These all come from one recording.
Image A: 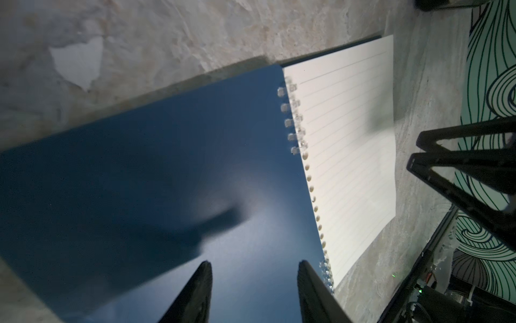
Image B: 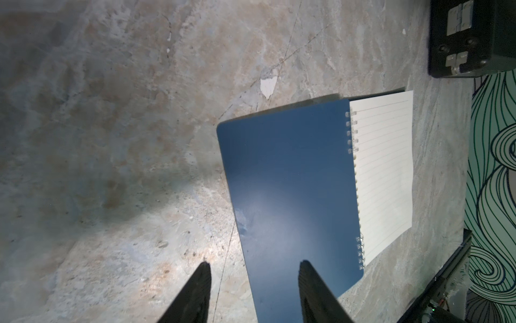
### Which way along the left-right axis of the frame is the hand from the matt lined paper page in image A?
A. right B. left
B. left

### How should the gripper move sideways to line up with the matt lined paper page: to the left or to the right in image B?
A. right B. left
A. right

